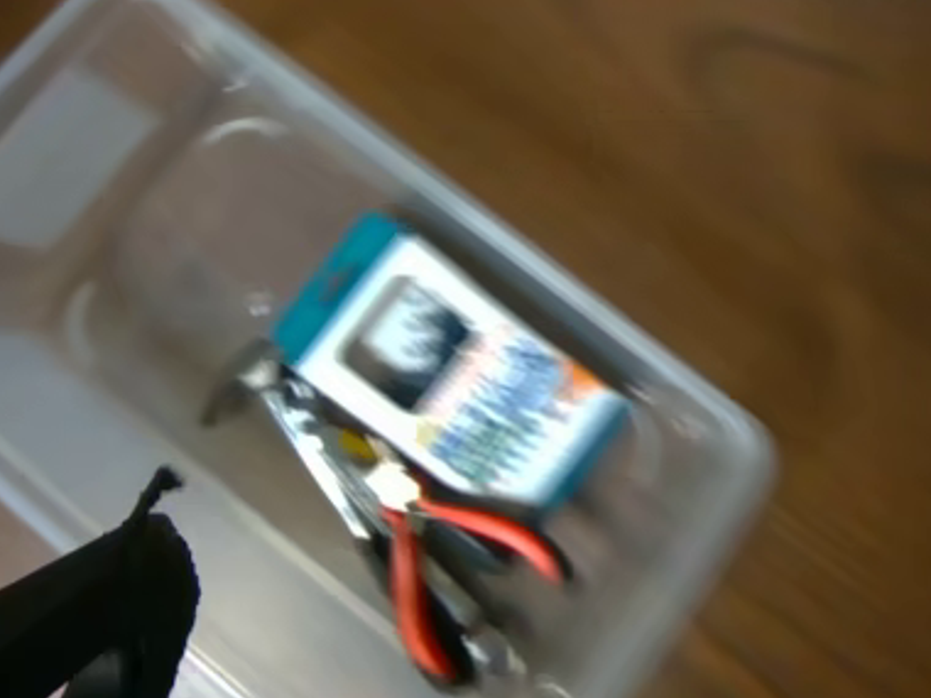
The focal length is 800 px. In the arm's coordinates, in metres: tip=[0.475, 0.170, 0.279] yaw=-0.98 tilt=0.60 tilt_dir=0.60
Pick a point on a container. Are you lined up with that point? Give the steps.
Container: pixel (101, 231)
Where the gripper would land if lowered vertically: (573, 467)
Error right in the picture ≈ -0.237 m
Error up in the picture ≈ 0.112 m
Picture right, in the arm's axes = (cos(yaw), sin(yaw)) = (cos(-0.98), sin(-0.98)) = (0.557, -0.830)
Picture up, in the arm's axes = (-sin(yaw), cos(yaw)) = (0.830, 0.557)
Move = error right × picture right + error up × picture up = -0.237 × (0.557, -0.830) + 0.112 × (0.830, 0.557) = (-0.039, 0.259) m
New position = tip + move = (0.475, 0.170) + (-0.039, 0.259) = (0.436, 0.429) m
Distance to move = √((-0.039)² + 0.259²) = 0.262 m
Lined up (within 0.02 m)? 0.262 ≥ 0.02, so no
